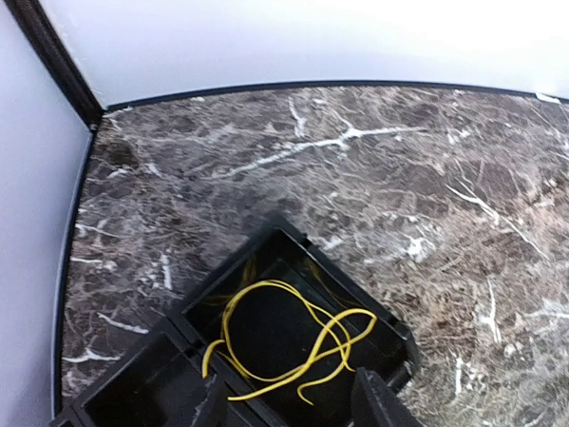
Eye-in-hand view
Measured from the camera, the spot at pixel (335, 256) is 32.8 cm away.
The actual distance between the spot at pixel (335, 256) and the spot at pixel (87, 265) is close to 28.1 cm.
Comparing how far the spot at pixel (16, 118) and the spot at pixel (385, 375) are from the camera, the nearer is the spot at pixel (385, 375).
